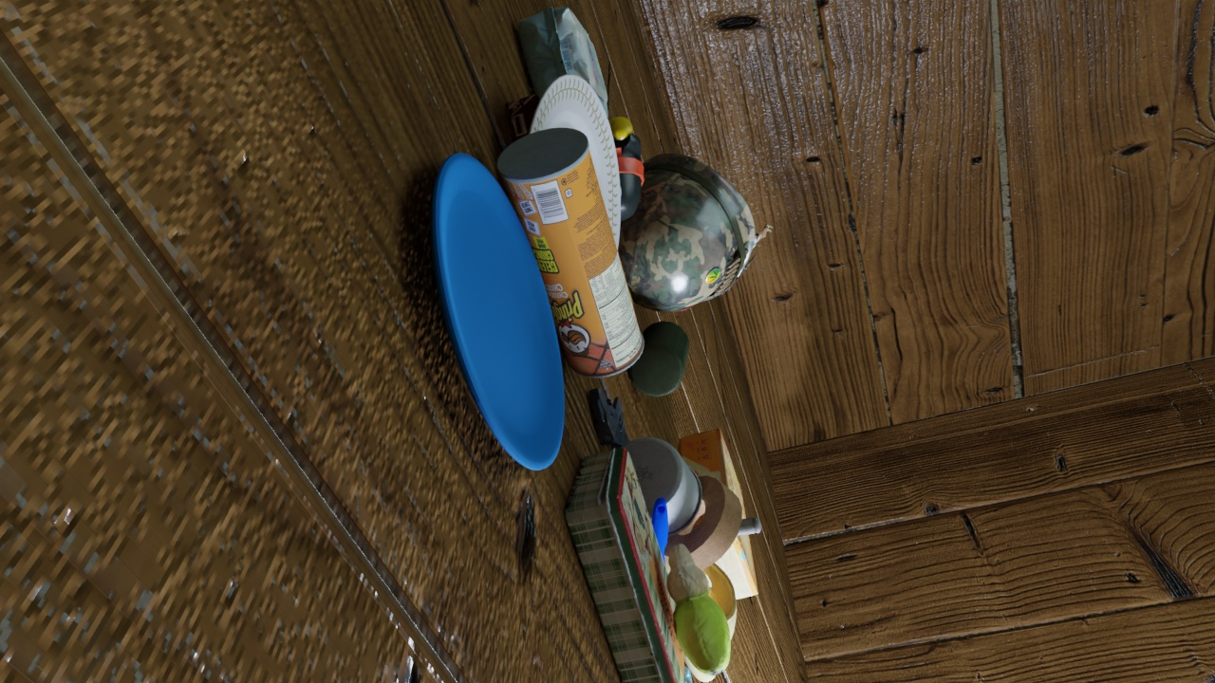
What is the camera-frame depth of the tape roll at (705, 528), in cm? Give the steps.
Opposite edges: (709, 476), (671, 554)
True size across the view ≈ 8.8 cm
Size in pixels = √((709 − 671)² + (554 − 476)²) = 87 px
Focal length ≈ 870 px
Distance = focal length × true size ÷ size in pixels = 870 × 8.8 ÷ 87 = 88.0 cm
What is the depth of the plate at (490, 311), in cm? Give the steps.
Opposite edges: (458, 154), (537, 471)
True size across the view ≈ 22.9 cm
Size in pixels = √((537 − 458)² + (471 − 154)²) = 327 px
Distance = focal length × true size ÷ size in pixels = 870 × 22.9 ÷ 327 = 60.9 cm
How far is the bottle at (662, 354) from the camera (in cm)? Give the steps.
Opposite edges: (675, 323), (646, 395)
True size across the view ≈ 10.6 cm
Size in pixels = √((675 − 646)² + (395 − 323)²) = 78 px
Distance = focal length × true size ÷ size in pixels = 870 × 10.6 ÷ 78 = 118.2 cm
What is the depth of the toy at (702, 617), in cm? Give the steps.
Opposite edges: (681, 543), (712, 676)
True size across the view ≈ 12.1 cm
Size in pixels = √((712 − 681)² + (676 − 543)²) = 137 px
Distance = focal length × true size ÷ size in pixels = 870 × 12.1 ÷ 137 = 76.8 cm
